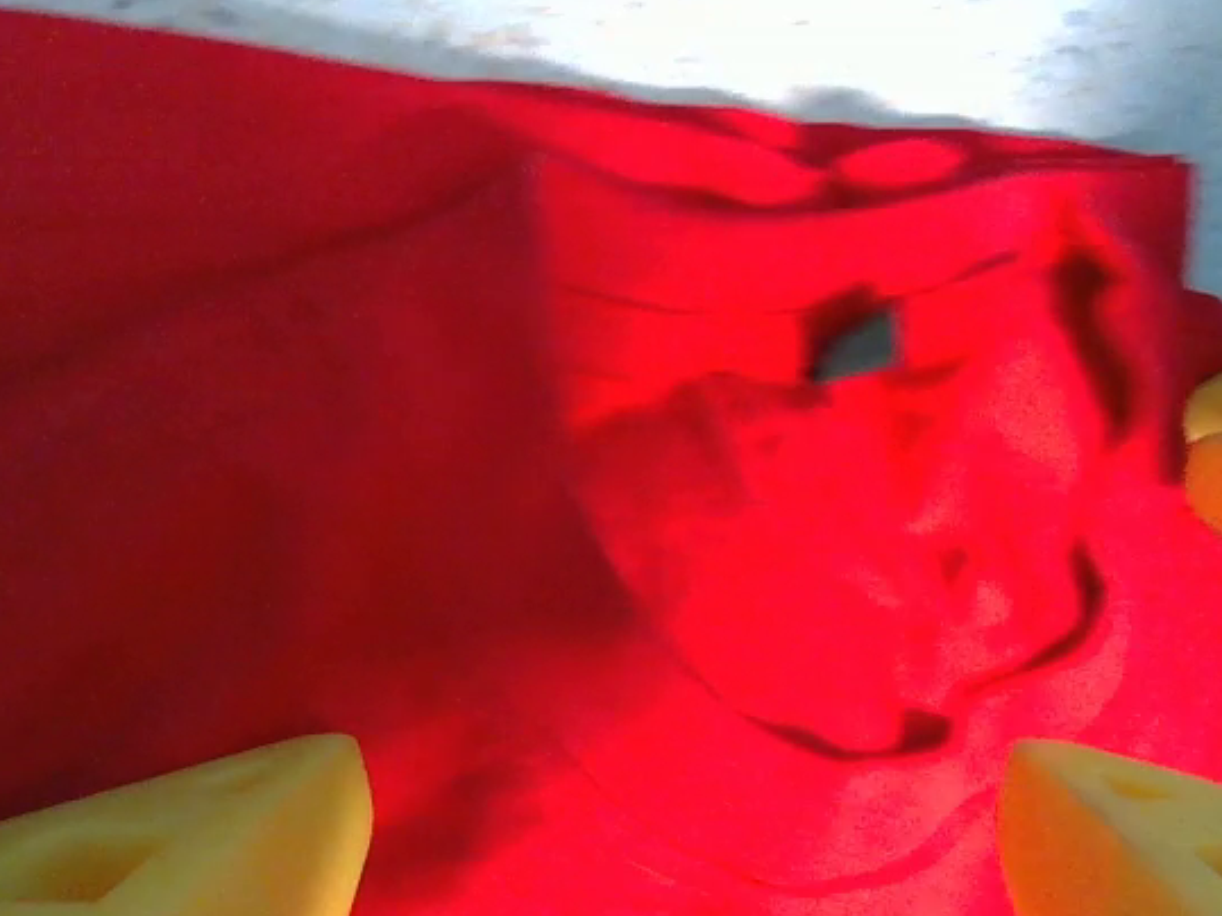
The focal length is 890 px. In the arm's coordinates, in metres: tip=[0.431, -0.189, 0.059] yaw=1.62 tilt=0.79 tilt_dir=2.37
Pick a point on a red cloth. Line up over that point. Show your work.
Red cloth: pixel (384, 411)
Going straight down, the gripper lands at: (552, 725)
Offset right in the picture ≈ -0.021 m
Offset up in the picture ≈ 0.040 m
Picture right, in the arm's axes = (cos(yaw), sin(yaw)) = (cos(1.62), sin(1.62)) = (-0.049, 0.999)
Picture up, in the arm's axes = (-sin(yaw), cos(yaw)) = (-0.999, -0.049)
Move = offset right · picture right + offset up · picture up = -0.021 · (-0.049, 0.999) + 0.040 · (-0.999, -0.049) = (-0.039, -0.023) m
New position = tip + move = (0.431, -0.189) + (-0.039, -0.023) = (0.392, -0.212) m
Length of the move = √((-0.039)² + (-0.023)²) = 0.045 m
Lined up to begin with (within 0.02 m)? 0.045 ≥ 0.02, so no
